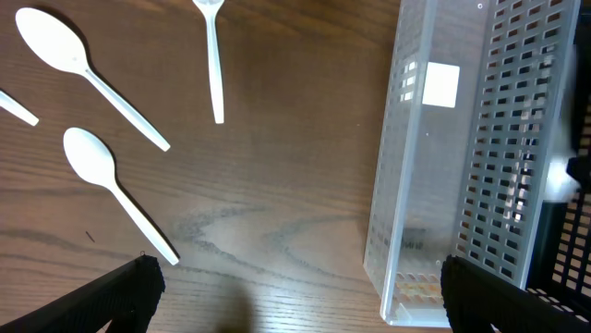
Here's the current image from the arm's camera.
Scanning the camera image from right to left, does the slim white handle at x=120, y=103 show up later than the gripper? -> yes
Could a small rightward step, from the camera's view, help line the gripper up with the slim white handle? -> no
